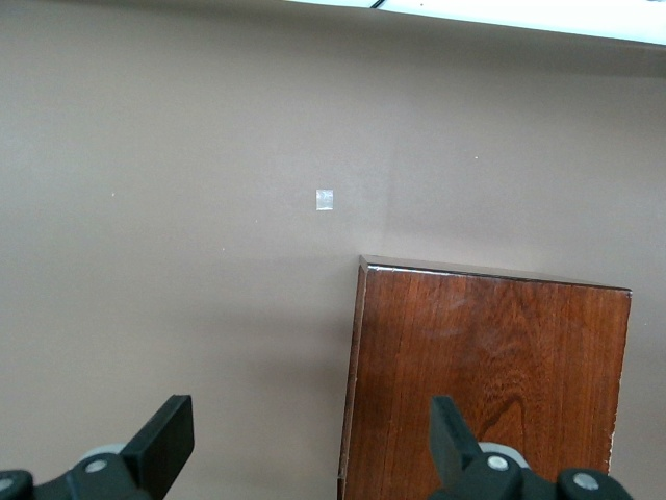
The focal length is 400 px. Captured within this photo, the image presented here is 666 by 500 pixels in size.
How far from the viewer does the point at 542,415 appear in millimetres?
390

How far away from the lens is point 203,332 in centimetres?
60.2

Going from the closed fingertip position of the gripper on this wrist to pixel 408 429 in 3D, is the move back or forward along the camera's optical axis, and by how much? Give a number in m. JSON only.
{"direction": "forward", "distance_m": 0.227}

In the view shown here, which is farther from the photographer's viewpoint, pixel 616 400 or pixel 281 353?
pixel 281 353

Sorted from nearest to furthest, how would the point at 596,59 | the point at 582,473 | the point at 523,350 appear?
the point at 582,473, the point at 523,350, the point at 596,59

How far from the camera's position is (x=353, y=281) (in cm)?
59.8

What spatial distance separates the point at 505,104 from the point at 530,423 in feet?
1.435

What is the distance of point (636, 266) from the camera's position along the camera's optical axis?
1.953 ft

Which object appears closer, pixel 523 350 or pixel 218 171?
pixel 523 350

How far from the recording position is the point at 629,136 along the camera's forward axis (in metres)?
0.590

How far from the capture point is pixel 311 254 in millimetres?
597

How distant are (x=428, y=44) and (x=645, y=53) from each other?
12.53 inches

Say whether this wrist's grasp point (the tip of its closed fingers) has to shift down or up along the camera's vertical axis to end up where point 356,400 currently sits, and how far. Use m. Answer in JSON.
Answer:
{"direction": "down", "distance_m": 0.079}

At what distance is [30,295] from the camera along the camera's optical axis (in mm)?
602

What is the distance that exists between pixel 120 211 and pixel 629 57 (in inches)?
30.87

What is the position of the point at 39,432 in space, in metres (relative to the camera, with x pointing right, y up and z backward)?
(-0.452, -0.271, -0.609)

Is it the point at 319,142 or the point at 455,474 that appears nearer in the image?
the point at 455,474

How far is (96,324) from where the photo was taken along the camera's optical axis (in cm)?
60.3

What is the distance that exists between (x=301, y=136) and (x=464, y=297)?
13.49 inches

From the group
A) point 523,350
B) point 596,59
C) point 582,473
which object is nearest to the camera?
point 582,473

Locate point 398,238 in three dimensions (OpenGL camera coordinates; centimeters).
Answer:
(9.1, 2.4, -59.6)

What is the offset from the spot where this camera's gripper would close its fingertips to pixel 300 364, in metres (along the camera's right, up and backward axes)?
(-0.043, -0.101, -0.437)

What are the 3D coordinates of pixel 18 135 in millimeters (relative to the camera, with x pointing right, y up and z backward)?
(-473, 176, -595)

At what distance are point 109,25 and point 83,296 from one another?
15.84 inches

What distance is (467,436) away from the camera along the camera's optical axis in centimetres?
11.7

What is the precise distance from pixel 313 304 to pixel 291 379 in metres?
0.117

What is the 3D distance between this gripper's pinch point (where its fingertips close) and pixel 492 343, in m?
0.277
